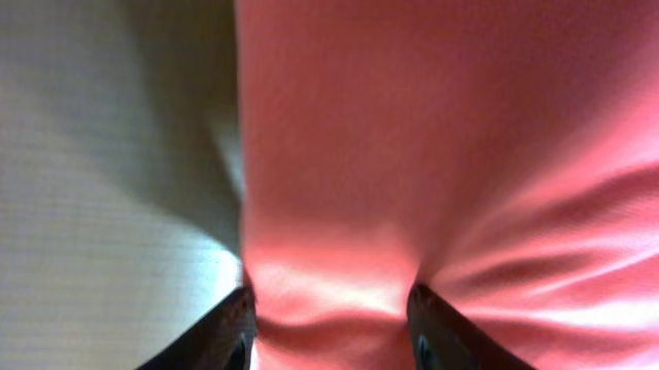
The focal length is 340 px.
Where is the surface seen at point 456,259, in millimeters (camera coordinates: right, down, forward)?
(40, 24, 108)

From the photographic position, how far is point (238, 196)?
0.092 m

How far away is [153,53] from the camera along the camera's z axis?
0.071m

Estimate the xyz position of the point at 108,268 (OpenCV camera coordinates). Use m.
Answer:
(-0.066, 0.025, 0.098)

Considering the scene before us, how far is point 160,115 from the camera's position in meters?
0.078

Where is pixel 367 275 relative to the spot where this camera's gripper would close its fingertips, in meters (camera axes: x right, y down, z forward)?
(0.012, -0.005, 0.011)

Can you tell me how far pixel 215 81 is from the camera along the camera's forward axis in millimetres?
76

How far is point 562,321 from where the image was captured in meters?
0.131

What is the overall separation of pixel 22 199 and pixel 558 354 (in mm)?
196

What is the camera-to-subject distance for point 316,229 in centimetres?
9.7

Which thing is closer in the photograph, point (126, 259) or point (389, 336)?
point (126, 259)

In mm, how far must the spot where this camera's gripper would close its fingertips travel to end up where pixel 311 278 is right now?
11

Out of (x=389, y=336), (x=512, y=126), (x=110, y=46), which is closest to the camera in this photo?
(x=110, y=46)

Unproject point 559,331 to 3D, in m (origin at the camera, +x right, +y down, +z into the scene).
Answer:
(0.092, 0.059, 0.134)

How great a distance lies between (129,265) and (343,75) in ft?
0.270

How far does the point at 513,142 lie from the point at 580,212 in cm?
3.7

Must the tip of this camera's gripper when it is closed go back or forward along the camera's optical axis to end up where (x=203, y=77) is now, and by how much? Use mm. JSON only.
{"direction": "back", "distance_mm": 20}

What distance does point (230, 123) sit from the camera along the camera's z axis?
0.082 meters

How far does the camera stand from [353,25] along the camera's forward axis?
0.238 feet

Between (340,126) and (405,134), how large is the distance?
1.7 centimetres

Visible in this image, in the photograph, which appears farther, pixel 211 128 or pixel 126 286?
pixel 126 286

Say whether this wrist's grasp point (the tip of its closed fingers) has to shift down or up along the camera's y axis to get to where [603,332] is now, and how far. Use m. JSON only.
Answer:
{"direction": "down", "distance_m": 0.028}

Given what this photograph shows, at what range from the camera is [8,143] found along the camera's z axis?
0.248 feet

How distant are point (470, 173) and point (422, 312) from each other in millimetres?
41

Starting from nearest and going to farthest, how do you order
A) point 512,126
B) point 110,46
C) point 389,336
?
point 110,46 → point 512,126 → point 389,336

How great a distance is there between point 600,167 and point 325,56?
89mm
